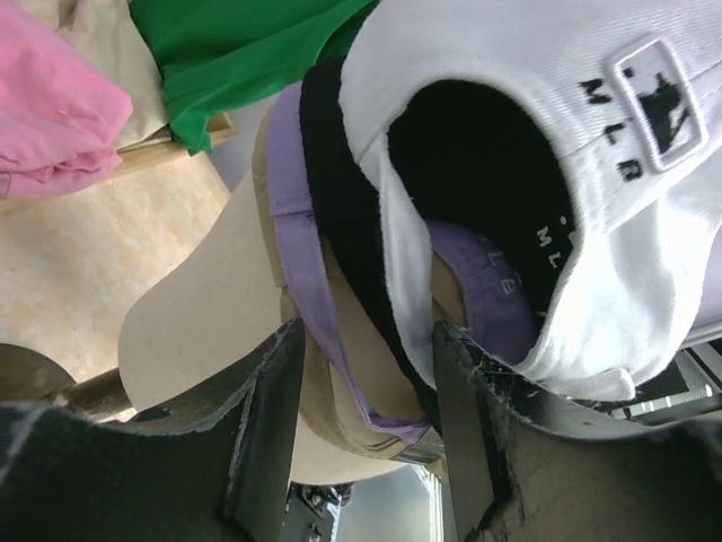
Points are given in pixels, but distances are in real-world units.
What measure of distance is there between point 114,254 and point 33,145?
172 mm

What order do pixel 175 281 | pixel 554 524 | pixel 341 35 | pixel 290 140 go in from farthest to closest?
pixel 341 35
pixel 175 281
pixel 290 140
pixel 554 524

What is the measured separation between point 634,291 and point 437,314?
68 mm

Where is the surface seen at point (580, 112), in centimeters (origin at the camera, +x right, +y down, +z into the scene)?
(5.2, -3.9, 10.6)

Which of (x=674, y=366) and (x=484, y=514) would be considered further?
(x=674, y=366)

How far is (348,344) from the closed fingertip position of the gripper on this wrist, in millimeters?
12

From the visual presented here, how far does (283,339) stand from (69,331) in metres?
0.42

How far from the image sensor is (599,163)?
109 millimetres

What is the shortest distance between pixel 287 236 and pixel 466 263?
0.06 m

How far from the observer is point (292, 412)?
12.1 centimetres

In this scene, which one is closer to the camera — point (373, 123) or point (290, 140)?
point (373, 123)

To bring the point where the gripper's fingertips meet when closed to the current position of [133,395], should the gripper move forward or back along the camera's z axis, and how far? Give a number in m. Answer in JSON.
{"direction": "forward", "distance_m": 0.091}

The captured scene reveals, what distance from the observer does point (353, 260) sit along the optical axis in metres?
0.15

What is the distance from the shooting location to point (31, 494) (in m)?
0.03

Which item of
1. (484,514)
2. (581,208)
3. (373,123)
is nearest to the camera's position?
(484,514)

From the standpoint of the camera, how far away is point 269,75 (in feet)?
1.77

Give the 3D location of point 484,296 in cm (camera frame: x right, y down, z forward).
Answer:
(4.1, 0.9, 15.4)

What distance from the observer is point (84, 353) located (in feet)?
1.44

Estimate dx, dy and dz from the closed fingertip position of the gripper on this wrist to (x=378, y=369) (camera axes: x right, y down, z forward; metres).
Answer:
(0.003, 0.016, 0.010)

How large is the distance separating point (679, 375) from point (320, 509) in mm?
893

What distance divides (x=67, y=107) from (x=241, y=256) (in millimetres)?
388

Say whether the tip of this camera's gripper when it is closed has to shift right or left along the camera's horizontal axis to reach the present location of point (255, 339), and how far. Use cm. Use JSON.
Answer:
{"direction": "left", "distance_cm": 4.8}

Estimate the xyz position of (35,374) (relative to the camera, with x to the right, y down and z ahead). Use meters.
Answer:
(-0.278, 0.086, 0.365)

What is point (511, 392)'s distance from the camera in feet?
0.28

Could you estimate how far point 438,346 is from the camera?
130 mm

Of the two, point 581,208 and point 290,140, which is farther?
point 290,140

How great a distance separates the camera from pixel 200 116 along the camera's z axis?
0.61 m
